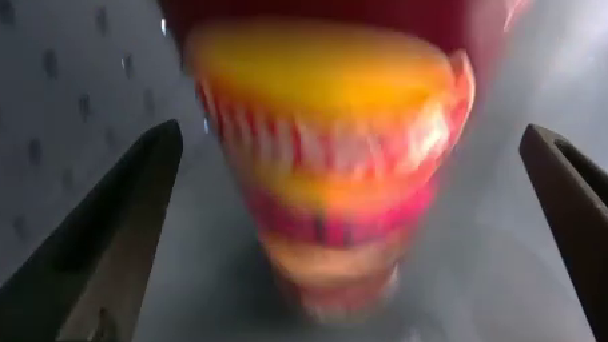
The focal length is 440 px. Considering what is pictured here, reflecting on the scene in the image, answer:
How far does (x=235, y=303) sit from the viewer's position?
0.222 m

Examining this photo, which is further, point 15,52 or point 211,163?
point 211,163

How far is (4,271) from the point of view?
8.06 inches

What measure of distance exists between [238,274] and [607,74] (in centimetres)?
26.1

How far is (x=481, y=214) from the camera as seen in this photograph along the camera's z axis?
230 millimetres

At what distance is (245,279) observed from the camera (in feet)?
0.746

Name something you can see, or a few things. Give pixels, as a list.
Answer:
- can [336,177]

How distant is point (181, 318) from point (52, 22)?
0.482 feet

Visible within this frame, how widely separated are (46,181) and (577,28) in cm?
33.9

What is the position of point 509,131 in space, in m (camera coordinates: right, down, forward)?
(0.124, -0.023, 0.254)

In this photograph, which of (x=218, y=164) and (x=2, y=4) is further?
(x=218, y=164)

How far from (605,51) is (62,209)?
341 millimetres

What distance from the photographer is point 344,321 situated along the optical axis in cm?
21.1

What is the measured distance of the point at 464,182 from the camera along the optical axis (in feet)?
0.788

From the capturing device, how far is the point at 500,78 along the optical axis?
0.902 ft

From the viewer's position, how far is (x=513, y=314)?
0.203m

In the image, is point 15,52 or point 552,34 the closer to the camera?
point 15,52

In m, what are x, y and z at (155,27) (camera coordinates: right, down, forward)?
(-0.074, -0.072, 0.217)
